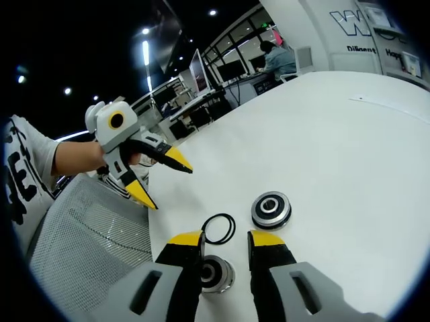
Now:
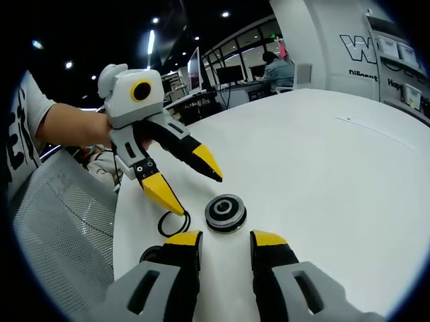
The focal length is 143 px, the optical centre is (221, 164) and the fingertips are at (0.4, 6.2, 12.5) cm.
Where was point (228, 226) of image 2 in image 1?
[275, 224]
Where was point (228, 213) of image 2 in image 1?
[275, 211]
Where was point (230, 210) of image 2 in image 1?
[277, 208]
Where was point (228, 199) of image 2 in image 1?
[274, 197]
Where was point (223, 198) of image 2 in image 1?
[268, 196]
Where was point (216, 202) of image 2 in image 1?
[262, 200]
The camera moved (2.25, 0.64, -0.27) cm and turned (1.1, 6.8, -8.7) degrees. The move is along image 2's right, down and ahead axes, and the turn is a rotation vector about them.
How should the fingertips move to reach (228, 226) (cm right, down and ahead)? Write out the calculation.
Same point in image 1: (275, 224)
Lens distortion: too large to triangulate
Estimated depth ~ 12.8 cm
Right of the camera ~ 0.7 cm
Down from the camera ~ 5.9 cm
Offset = (right, down, depth) - fingertips = (0.7, 5.9, 12.8) - (0.4, 6.2, 12.5) = (0.3, -0.3, 0.3) cm
Is that point where the fingertips would close? yes
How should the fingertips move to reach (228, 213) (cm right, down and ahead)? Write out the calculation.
Same point in image 1: (275, 211)
Lens distortion: too large to triangulate
Estimated depth ~ 13.4 cm
Right of the camera ~ 0.6 cm
Down from the camera ~ 4.8 cm
Offset = (right, down, depth) - fingertips = (0.6, 4.8, 13.4) - (0.4, 6.2, 12.5) = (0.2, -1.4, 0.9) cm
Is that point where the fingertips would close? maybe
